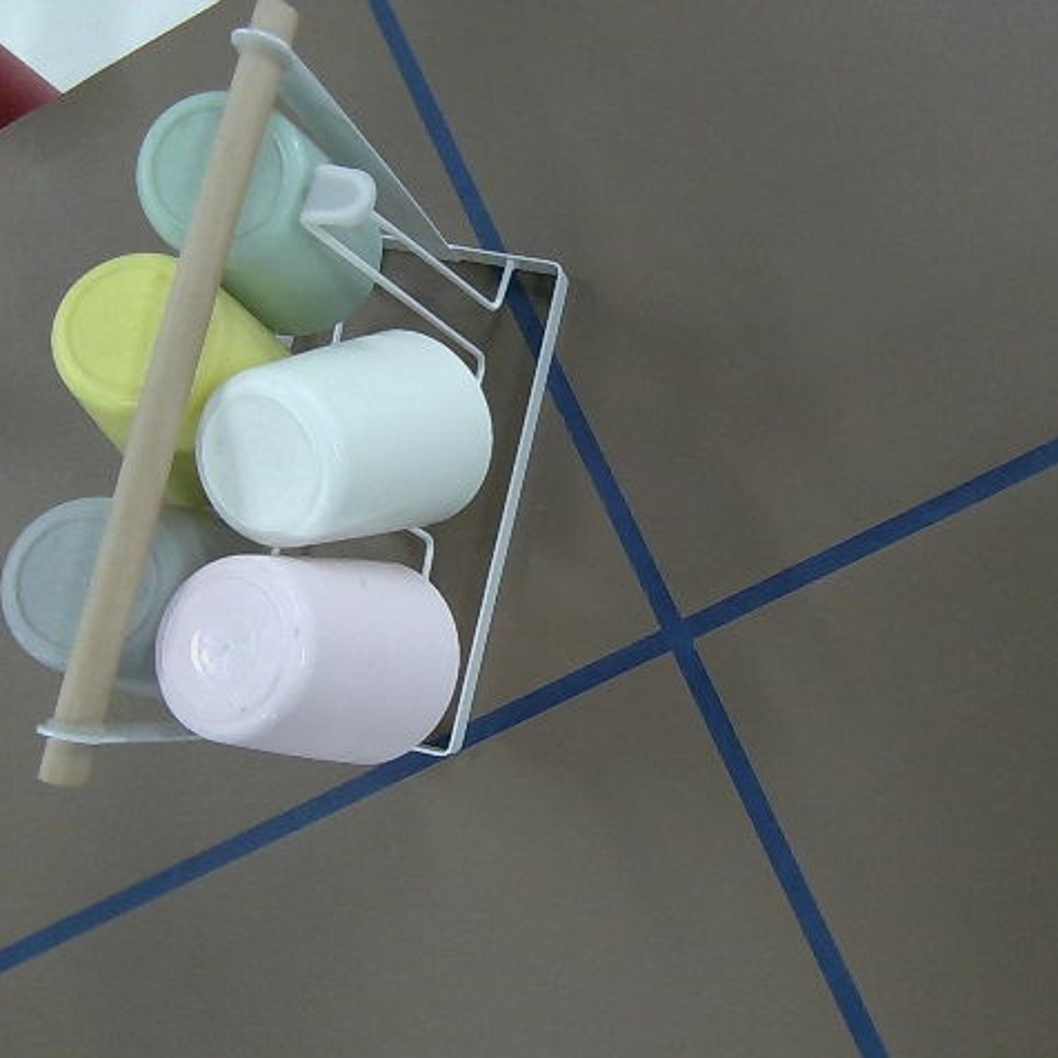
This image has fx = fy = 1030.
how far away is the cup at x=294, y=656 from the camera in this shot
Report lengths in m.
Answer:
0.307m
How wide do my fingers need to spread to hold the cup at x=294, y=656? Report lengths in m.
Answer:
0.062m
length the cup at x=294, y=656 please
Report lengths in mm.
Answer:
100mm
